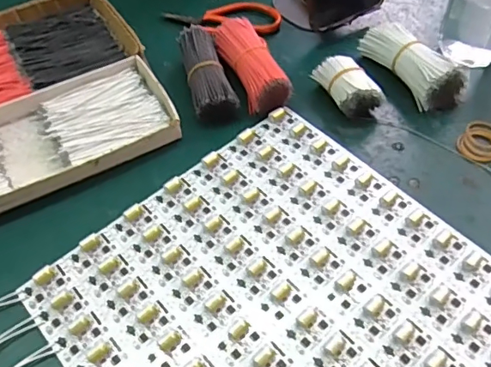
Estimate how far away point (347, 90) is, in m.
0.386
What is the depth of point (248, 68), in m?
0.400
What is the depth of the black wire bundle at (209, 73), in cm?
41.6
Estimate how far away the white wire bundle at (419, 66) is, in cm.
40.8
